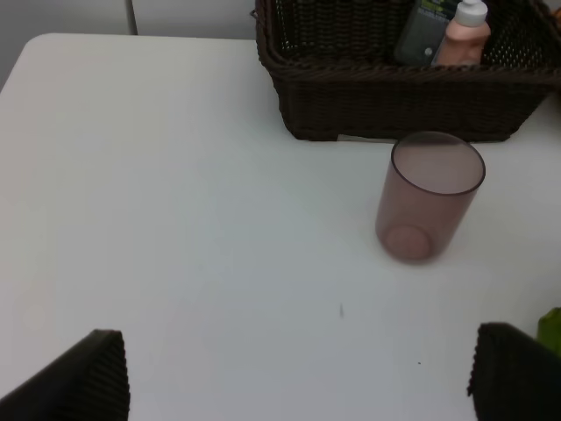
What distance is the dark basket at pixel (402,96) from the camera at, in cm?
48.2
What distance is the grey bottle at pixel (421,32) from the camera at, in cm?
55.9
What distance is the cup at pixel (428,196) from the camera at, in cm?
37.7
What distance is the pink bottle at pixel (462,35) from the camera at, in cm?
49.3
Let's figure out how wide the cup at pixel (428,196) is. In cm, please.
6.4
